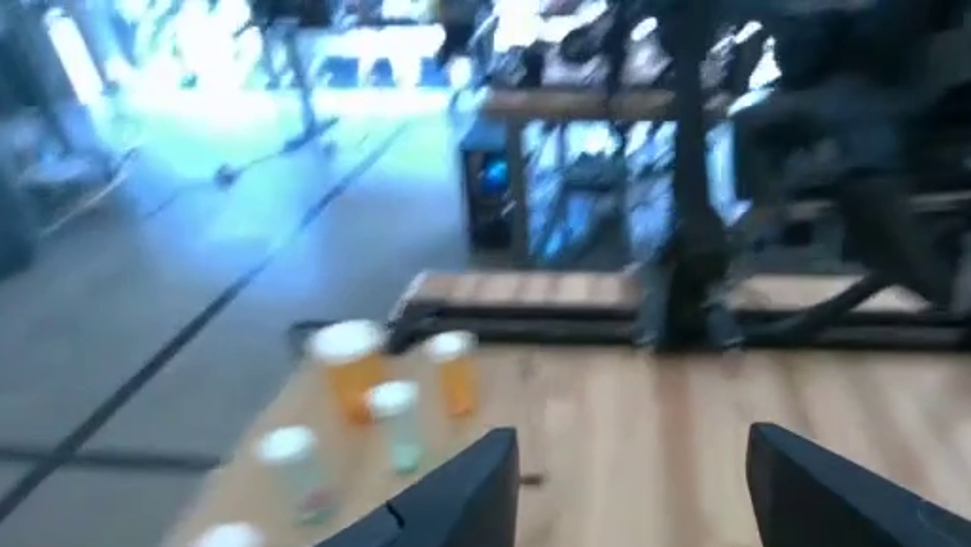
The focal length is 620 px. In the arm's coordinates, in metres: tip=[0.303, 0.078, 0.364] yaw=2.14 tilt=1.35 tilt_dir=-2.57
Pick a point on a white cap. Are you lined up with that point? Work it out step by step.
White cap: pixel (345, 341)
Spot straight below the gripper: below the image
Offset right in the image ≈ -0.178 m
Offset up in the image ≈ 0.285 m
Image right, in the arm's axes = (cos(yaw), sin(yaw)) = (cos(2.14), sin(2.14)) = (-0.539, 0.842)
Image up, in the arm's axes = (-sin(yaw), cos(yaw)) = (-0.842, -0.539)
Move = offset right × image right + offset up × image up = -0.178 × (-0.539, 0.842) + 0.285 × (-0.842, -0.539) = (-0.144, -0.303) m
New position = tip + move = (0.303, 0.078) + (-0.144, -0.303) = (0.159, -0.225) m
Distance to move = √((-0.144)² + (-0.303)²) = 0.335 m
Lined up (within 0.02 m)? 0.335 ≥ 0.02, so no
